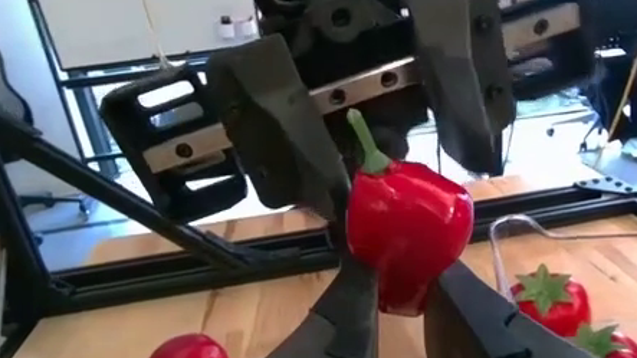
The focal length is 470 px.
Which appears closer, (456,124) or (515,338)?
(515,338)

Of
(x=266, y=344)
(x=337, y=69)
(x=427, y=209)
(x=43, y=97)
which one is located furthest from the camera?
(x=43, y=97)

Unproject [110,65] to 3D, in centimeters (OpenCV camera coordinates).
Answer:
(-132.2, -72.5, 315.1)

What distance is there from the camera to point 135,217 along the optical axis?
20.58 inches

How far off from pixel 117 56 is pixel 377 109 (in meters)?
3.32

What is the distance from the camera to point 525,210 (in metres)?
0.61

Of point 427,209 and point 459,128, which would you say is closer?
point 427,209

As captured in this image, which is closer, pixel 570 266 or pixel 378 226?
pixel 378 226

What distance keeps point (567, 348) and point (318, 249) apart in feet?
1.70

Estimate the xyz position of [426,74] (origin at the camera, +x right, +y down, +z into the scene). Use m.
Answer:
(0.034, -0.033, 0.145)

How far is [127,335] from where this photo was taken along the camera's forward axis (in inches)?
19.65

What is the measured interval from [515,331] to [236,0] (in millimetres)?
3282

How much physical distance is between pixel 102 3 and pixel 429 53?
131.65 inches

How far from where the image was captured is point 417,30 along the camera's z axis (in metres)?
0.15

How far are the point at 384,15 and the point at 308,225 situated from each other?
1.641ft

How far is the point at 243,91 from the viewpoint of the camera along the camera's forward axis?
15.4 cm

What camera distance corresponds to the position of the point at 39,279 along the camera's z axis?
54.1 cm

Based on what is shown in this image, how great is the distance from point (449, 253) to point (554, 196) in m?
0.59

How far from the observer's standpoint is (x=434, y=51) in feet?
0.47

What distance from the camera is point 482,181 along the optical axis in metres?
0.72

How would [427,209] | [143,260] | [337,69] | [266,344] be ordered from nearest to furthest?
[427,209]
[337,69]
[266,344]
[143,260]

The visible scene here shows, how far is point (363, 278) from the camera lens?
0.09 meters

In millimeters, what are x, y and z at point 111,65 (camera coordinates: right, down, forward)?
(-1314, -726, 3154)
